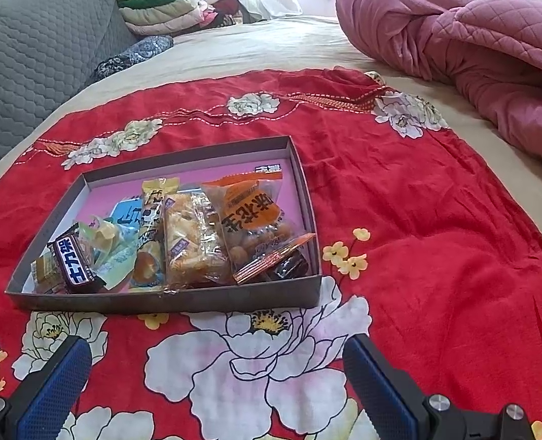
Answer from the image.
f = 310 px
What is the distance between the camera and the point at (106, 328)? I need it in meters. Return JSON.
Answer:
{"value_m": 0.221}
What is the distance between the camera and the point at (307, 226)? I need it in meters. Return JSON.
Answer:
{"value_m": 0.280}
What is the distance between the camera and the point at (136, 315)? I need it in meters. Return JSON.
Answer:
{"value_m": 0.229}
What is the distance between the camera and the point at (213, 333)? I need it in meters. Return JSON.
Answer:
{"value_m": 0.216}
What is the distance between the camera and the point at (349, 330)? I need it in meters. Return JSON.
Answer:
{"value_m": 0.201}
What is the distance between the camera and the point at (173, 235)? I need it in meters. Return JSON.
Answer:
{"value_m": 0.228}
